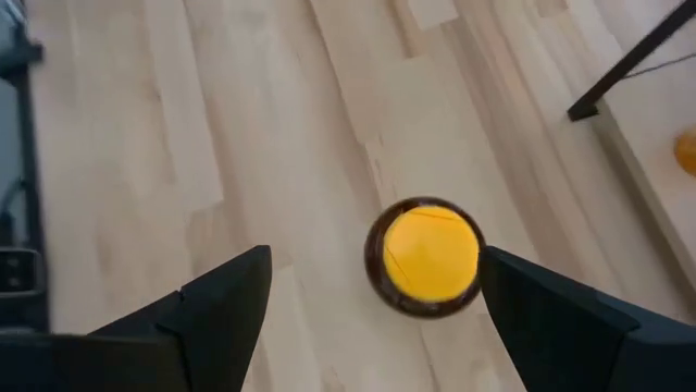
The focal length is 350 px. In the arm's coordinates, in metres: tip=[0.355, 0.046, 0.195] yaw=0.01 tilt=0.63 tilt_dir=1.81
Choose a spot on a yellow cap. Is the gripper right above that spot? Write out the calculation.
Yellow cap: pixel (431, 241)
Spot straight below the gripper: (388, 270)
Offset right in the picture ≈ 0.021 m
Offset up in the picture ≈ 0.015 m
Picture right, in the arm's axes = (cos(yaw), sin(yaw)) = (cos(0.01), sin(0.01)) = (1.000, 0.010)
Picture up, in the arm's axes = (-sin(yaw), cos(yaw)) = (-0.010, 1.000)
Move = offset right * picture right + offset up * picture up = 0.021 * (1.000, 0.010) + 0.015 * (-0.010, 1.000) = (0.021, 0.015) m
Goal = tip + move = (0.355, 0.046) + (0.021, 0.015) = (0.376, 0.061) m
Length of the move = sqrt(0.021^2 + 0.015^2) = 0.026 m
Lined up (within 0.02 m)? 0.026 >= 0.02, so no
